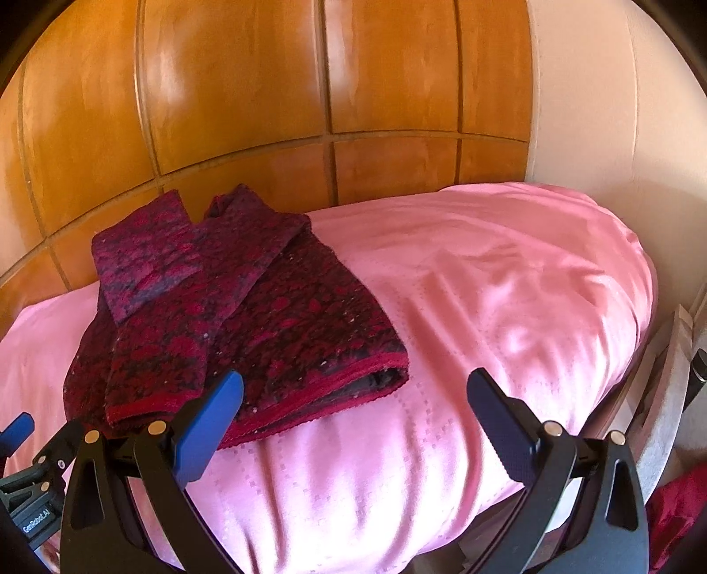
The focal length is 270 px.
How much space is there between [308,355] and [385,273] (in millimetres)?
162

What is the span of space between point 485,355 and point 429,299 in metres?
0.088

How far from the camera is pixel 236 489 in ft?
0.477

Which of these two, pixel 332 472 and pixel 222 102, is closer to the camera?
pixel 332 472

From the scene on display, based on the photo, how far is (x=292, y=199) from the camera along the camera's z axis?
57.5 centimetres

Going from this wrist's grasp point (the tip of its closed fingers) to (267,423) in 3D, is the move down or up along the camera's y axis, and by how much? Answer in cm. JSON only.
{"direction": "down", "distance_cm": 5.5}

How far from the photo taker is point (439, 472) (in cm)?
15.3

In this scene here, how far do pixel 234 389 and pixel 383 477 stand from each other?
121 mm

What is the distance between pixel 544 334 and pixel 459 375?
125mm

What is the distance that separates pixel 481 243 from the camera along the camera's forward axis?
0.360m

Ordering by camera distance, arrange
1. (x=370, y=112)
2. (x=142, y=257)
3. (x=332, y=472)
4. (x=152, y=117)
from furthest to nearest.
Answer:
(x=370, y=112), (x=152, y=117), (x=142, y=257), (x=332, y=472)

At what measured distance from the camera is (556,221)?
409 mm

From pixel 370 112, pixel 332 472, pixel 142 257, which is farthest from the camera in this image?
pixel 370 112

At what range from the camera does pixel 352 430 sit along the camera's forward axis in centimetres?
17.8

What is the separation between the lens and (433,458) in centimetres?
15.9

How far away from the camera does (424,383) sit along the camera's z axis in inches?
7.99

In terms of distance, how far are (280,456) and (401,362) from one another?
0.370 ft

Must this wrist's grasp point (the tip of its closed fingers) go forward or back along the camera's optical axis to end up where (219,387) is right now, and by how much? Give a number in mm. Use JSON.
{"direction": "back", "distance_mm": 39}

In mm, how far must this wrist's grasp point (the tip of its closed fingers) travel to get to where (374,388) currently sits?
76

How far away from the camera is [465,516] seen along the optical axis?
0.458ft

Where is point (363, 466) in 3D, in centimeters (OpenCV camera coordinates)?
(0.7, 11.6, 15.9)

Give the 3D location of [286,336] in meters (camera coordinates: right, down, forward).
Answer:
(-0.057, 0.035, 0.224)

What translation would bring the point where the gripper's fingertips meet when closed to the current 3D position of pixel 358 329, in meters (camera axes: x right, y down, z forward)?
(0.003, -0.011, 0.079)

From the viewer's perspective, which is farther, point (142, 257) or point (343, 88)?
point (343, 88)

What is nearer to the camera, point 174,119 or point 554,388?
point 554,388

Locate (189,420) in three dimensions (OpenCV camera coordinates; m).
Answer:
(-0.052, 0.040, 0.068)
